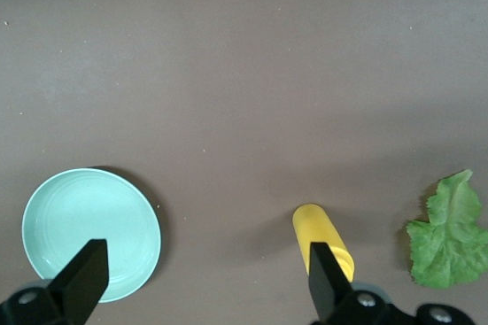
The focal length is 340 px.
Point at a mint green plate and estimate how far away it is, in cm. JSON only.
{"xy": [81, 205], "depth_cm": 48.9}
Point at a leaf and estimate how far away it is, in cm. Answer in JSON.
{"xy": [451, 251], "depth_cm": 46.9}
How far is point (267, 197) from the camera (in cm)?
48.2
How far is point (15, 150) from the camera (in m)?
0.494
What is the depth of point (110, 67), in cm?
47.1
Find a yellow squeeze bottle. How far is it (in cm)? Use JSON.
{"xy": [313, 225], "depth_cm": 40.8}
